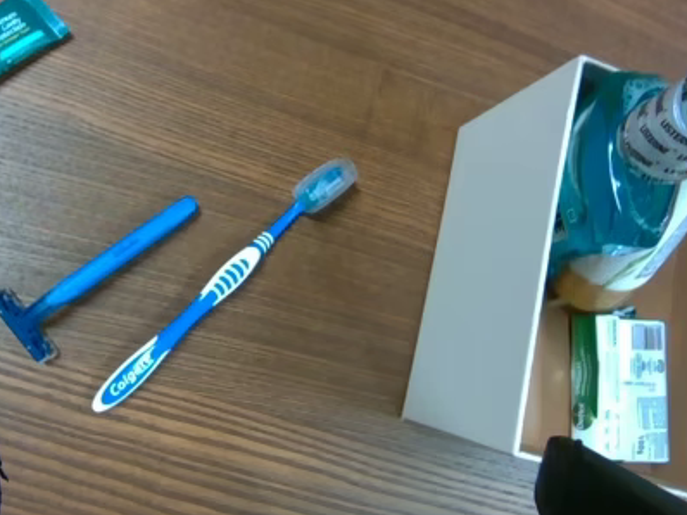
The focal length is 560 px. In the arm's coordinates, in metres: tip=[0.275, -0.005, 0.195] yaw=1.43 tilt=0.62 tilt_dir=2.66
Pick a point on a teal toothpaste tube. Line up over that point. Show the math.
Teal toothpaste tube: pixel (19, 30)
Going straight down, the gripper lands at: (177, 378)
Gap right in the image ≈ -0.088 m
Gap up in the image ≈ 0.177 m
Image right, in the arm's axes = (cos(yaw), sin(yaw)) = (cos(1.43), sin(1.43)) = (0.140, 0.990)
Image up, in the arm's axes = (-sin(yaw), cos(yaw)) = (-0.990, 0.140)
Move = gap right · image right + gap up · image up = -0.088 · (0.140, 0.990) + 0.177 · (-0.990, 0.140) = (-0.188, -0.062) m
Target = tip + move = (0.275, -0.005) + (-0.188, -0.062) = (0.087, -0.067) m
Length of the move = √((-0.188)² + (-0.062)²) = 0.198 m
Already lined up (within 0.02 m)? 0.198 ≥ 0.02, so no
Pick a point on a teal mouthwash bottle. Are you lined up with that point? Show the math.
Teal mouthwash bottle: pixel (660, 132)
Going straight down, the gripper lands at: (177, 378)
Gap right in the image ≈ 0.161 m
Gap up in the image ≈ 0.098 m
Image right, in the arm's axes = (cos(yaw), sin(yaw)) = (cos(1.43), sin(1.43)) = (0.140, 0.990)
Image up, in the arm's axes = (-sin(yaw), cos(yaw)) = (-0.990, 0.140)
Move = gap right · image right + gap up · image up = 0.161 · (0.140, 0.990) + 0.098 · (-0.990, 0.140) = (-0.074, 0.173) m
Target = tip + move = (0.275, -0.005) + (-0.074, 0.173) = (0.201, 0.168) m
Length of the move = √((-0.074)² + 0.173²) = 0.188 m
Lined up (within 0.02 m)? 0.188 ≥ 0.02, so no
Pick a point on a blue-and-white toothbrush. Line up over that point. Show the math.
Blue-and-white toothbrush: pixel (330, 180)
Going straight down, the gripper lands at: (177, 378)
Gap right in the image ≈ 0.079 m
Gap up in the image ≈ 0.108 m
Image right, in the arm's axes = (cos(yaw), sin(yaw)) = (cos(1.43), sin(1.43)) = (0.140, 0.990)
Image up, in the arm's axes = (-sin(yaw), cos(yaw)) = (-0.990, 0.140)
Move = gap right · image right + gap up · image up = 0.079 · (0.140, 0.990) + 0.108 · (-0.990, 0.140) = (-0.096, 0.093) m
Target = tip + move = (0.275, -0.005) + (-0.096, 0.093) = (0.179, 0.088) m
Length of the move = √((-0.096)² + 0.093²) = 0.134 m
Already lined up (within 0.02 m)? 0.134 ≥ 0.02, so no
